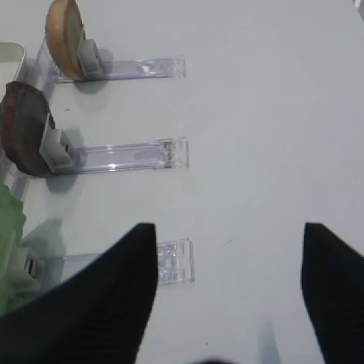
I want to know the distance between the gripper fingertips and the lettuce at x=1, y=236.
~23.9 cm

